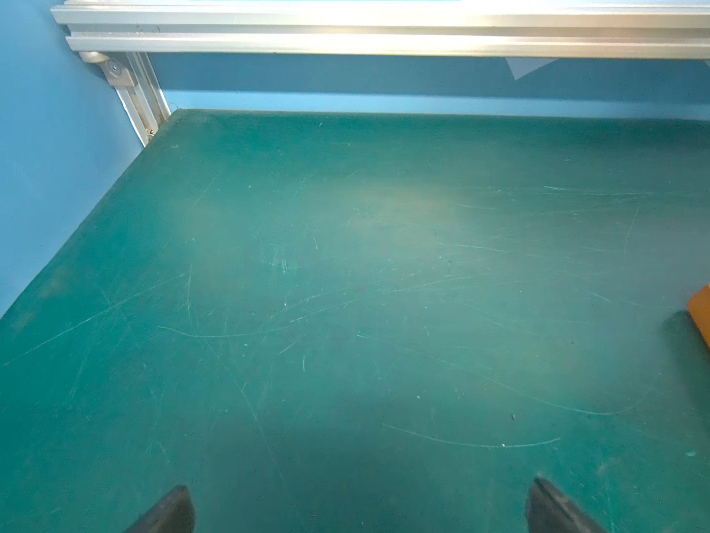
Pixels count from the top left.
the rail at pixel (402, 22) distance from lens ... 30 centimetres
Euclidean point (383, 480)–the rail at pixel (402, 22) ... 32 centimetres
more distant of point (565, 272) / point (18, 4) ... point (18, 4)
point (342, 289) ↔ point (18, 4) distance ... 34 centimetres
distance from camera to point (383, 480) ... 14 centimetres
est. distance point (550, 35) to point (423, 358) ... 29 centimetres
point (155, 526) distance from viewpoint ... 7 centimetres
